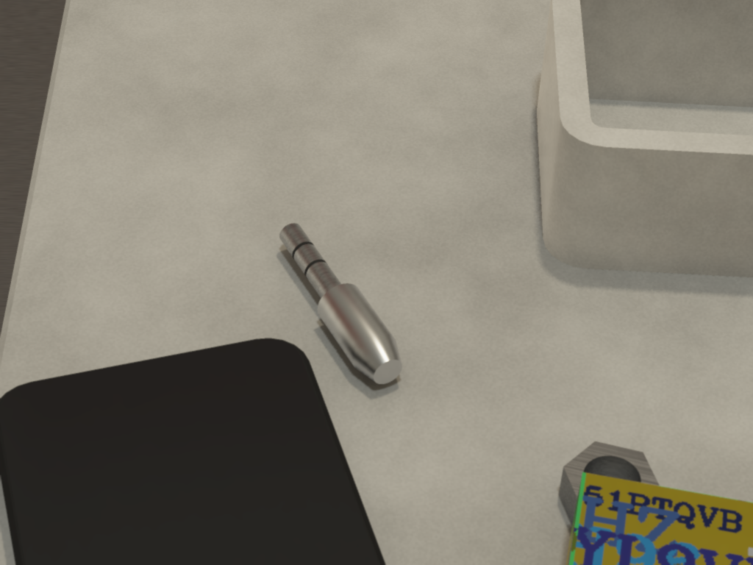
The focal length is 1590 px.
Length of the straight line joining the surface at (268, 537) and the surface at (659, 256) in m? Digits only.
0.138
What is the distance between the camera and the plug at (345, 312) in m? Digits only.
0.390
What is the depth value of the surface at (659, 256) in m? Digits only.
0.417
